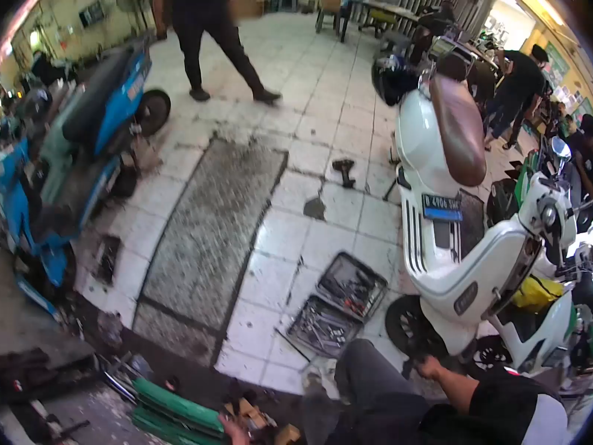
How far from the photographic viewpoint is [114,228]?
4.046 ft

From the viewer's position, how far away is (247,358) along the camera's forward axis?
108.3cm

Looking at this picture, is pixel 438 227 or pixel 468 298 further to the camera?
pixel 438 227

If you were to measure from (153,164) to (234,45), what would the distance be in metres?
1.074

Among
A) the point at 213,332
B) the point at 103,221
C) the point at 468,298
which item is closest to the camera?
the point at 468,298

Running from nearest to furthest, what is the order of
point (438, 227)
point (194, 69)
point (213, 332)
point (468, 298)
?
point (468, 298), point (438, 227), point (213, 332), point (194, 69)

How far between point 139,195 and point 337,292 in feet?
4.833

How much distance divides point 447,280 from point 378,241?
0.756 meters

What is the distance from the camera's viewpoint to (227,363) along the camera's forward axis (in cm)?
107.0

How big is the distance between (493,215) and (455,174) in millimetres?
1146

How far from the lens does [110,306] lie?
1.057 meters

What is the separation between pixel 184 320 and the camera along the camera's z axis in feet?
3.664

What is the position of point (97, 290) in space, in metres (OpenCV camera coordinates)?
(-1.366, 0.451, 1.064)

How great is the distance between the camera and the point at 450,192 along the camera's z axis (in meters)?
1.047

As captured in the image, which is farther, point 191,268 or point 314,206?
point 314,206

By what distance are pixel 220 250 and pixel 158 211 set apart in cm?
51.6

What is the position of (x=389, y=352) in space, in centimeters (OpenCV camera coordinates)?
(57.1, 77.4, 113.1)

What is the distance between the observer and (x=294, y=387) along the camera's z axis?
3.367ft

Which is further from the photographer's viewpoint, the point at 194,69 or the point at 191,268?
the point at 194,69

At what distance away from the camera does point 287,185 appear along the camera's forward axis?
147.4 cm

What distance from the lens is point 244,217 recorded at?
1.347 meters

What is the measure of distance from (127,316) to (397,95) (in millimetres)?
2122

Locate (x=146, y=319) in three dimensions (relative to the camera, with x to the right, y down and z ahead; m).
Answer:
(-0.922, 0.593, 1.083)
